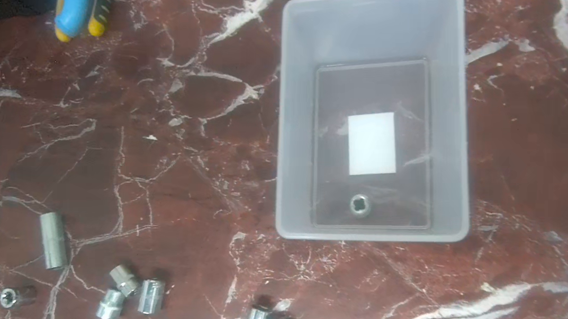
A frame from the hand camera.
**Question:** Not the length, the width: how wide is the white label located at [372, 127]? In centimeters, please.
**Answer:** 3.6 centimeters.

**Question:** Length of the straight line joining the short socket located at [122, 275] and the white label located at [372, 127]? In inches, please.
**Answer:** 9.3 inches.

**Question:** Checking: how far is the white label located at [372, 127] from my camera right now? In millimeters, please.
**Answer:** 284 millimeters.

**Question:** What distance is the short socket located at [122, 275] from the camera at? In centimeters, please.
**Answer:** 30.4 centimeters.

